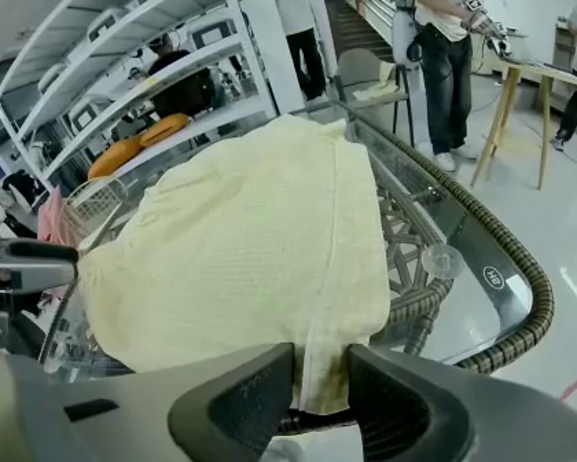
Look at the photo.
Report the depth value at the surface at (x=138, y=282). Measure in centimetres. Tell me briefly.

18.3cm, roughly.

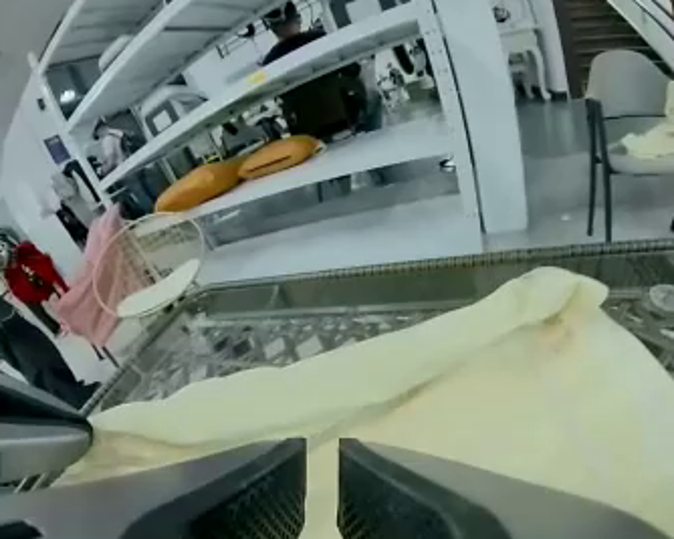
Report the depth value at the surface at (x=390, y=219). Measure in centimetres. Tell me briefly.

163.4cm, roughly.

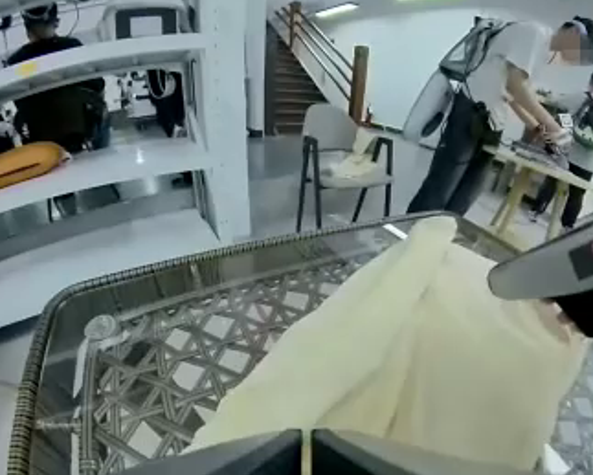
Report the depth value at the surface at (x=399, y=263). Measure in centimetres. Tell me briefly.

28.4cm, roughly.

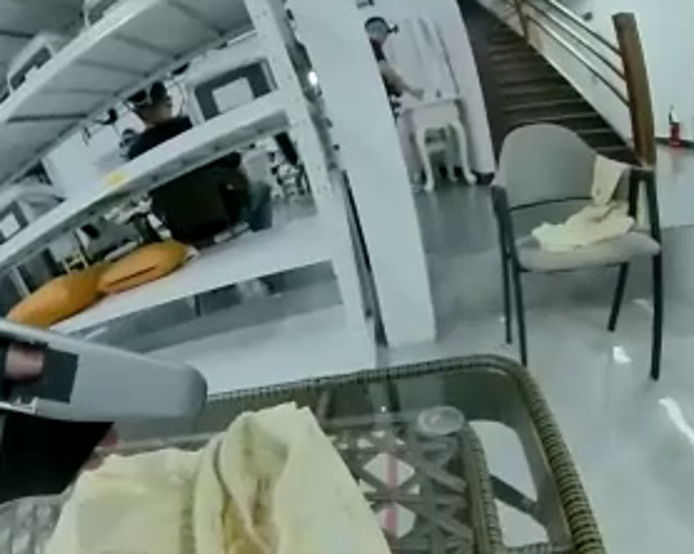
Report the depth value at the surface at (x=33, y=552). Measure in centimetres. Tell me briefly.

19.4cm, roughly.

